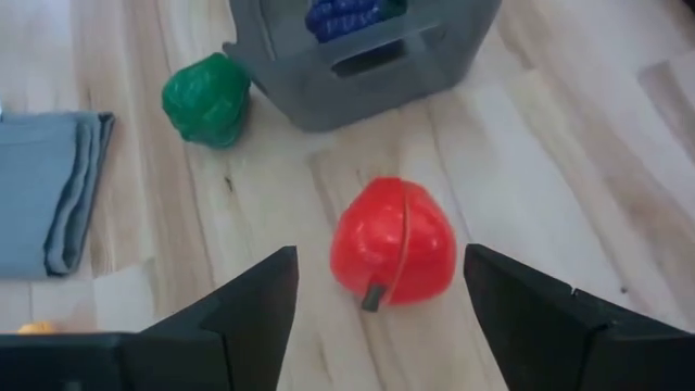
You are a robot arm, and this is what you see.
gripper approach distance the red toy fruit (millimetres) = 37
